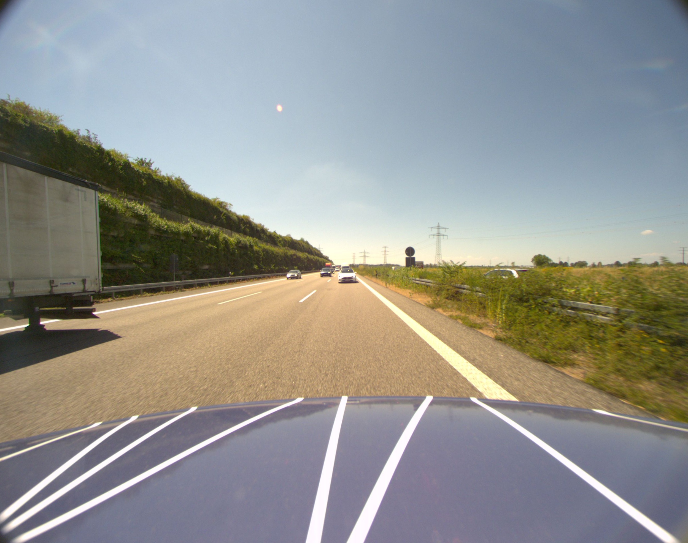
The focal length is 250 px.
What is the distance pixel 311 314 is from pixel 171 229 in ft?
72.3

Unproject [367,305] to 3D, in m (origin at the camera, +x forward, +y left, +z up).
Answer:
(10.63, -0.99, -1.45)

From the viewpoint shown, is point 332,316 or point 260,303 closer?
point 332,316

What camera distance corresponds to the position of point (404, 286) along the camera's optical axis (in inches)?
693

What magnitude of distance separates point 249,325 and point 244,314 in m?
2.03

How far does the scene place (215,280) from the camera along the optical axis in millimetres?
25029

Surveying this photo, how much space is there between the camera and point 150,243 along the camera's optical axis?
21.5m

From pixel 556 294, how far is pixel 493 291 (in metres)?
1.44

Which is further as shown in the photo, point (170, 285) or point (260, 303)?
point (170, 285)

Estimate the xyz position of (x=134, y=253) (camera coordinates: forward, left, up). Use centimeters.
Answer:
(1910, 1592, 133)

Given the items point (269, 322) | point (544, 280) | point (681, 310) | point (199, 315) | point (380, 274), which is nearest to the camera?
point (681, 310)

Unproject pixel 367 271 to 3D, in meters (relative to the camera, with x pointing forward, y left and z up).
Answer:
(47.78, -4.54, -0.06)

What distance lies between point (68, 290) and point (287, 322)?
5.38 meters

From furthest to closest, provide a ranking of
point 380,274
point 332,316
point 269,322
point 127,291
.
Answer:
1. point 380,274
2. point 127,291
3. point 332,316
4. point 269,322

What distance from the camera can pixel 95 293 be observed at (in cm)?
686

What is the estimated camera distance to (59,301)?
20.7ft

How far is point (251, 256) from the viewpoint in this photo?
143ft

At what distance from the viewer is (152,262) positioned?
67.3 feet

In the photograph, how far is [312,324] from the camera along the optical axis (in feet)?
24.3

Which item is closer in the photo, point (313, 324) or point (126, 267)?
point (313, 324)

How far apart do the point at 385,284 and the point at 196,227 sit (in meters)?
22.0

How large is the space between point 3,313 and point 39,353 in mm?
1044

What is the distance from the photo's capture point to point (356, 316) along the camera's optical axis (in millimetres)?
8569
